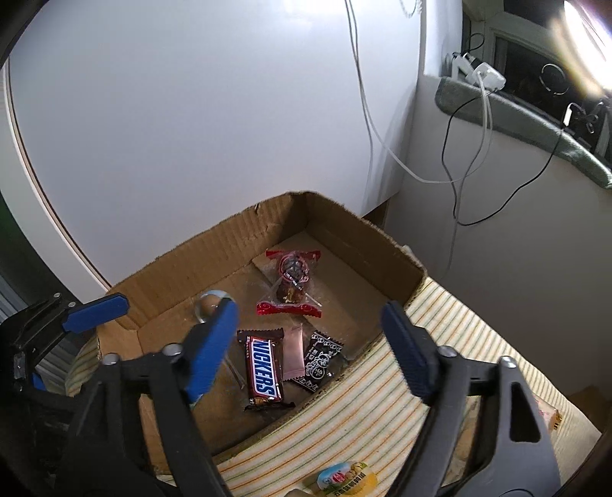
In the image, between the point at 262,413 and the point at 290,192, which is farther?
the point at 290,192

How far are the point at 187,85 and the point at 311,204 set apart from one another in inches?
7.19

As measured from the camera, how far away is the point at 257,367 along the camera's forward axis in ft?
0.523

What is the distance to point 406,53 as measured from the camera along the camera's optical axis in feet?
1.007

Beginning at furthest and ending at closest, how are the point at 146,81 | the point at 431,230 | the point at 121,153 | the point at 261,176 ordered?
1. the point at 431,230
2. the point at 261,176
3. the point at 121,153
4. the point at 146,81

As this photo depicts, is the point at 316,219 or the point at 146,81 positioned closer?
the point at 146,81

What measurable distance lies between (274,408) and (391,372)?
0.333ft

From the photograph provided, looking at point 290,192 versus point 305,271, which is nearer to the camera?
point 305,271

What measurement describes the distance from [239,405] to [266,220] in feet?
0.610

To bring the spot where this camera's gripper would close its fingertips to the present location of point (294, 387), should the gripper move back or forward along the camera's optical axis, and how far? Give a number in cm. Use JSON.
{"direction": "forward", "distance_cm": 3.4}

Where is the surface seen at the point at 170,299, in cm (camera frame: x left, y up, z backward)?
(14.1, -6.0, -21.0)

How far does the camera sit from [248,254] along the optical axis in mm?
253

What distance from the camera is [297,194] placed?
0.834 feet

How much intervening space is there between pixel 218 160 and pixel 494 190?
49.6 cm

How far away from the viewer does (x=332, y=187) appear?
38.7 centimetres

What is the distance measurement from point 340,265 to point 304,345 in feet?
0.326

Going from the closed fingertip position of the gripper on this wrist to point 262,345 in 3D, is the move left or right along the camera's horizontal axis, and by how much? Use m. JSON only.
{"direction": "left", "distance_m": 0.037}

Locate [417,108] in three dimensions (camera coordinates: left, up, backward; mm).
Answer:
(-240, 292, -415)

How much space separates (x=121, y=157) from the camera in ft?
0.495

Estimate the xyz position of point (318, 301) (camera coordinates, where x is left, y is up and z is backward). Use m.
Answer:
(-0.011, -0.057, -0.220)

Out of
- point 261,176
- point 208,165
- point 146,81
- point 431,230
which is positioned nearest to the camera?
point 146,81

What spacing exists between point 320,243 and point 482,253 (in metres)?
0.438

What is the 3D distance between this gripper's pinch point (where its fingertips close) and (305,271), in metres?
0.081

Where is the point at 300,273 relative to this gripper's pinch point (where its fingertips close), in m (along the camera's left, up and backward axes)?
(0.007, 0.009, -0.078)

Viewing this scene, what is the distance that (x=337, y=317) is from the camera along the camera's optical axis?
0.208m

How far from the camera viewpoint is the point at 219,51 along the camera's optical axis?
0.155 metres

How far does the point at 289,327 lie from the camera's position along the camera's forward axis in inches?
7.94
